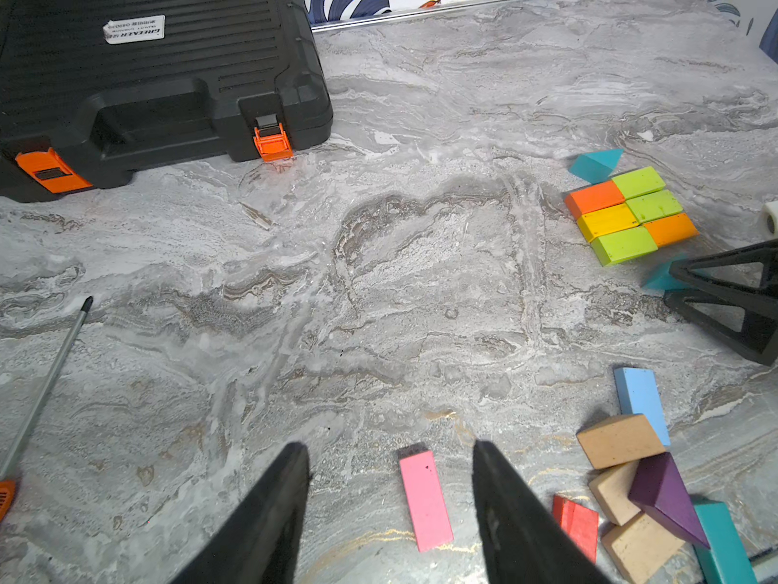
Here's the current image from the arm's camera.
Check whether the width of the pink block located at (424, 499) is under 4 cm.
Yes

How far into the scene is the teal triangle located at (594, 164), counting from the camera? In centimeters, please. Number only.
39.4

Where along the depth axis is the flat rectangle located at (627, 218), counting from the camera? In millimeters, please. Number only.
372

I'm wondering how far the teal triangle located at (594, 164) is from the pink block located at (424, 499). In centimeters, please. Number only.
38.9

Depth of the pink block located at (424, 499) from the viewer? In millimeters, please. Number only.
262

